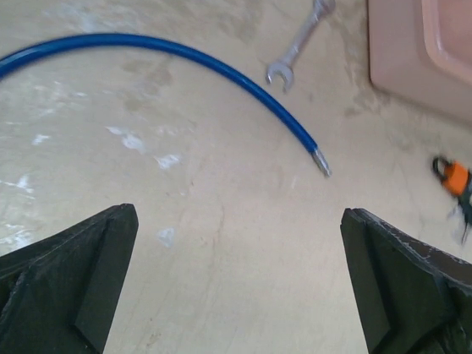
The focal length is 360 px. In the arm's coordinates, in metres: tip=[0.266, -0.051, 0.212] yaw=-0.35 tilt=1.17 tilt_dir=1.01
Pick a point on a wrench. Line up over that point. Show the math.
Wrench: pixel (280, 67)
Going straight down, the gripper lands at: (145, 236)
Offset right in the picture ≈ 0.133 m
Offset up in the picture ≈ 0.195 m
Picture right, in the arm's axes = (cos(yaw), sin(yaw)) = (cos(-0.35), sin(-0.35)) = (0.939, -0.343)
Picture up, in the arm's axes = (-sin(yaw), cos(yaw)) = (0.343, 0.939)
Move = offset right × picture right + offset up × picture up = 0.133 × (0.939, -0.343) + 0.195 × (0.343, 0.939) = (0.192, 0.137) m
New position = tip + move = (0.266, -0.051) + (0.192, 0.137) = (0.458, 0.086) m
Distance to move = √(0.192² + 0.137²) = 0.236 m
Already lined up (within 0.02 m)? 0.236 ≥ 0.02, so no
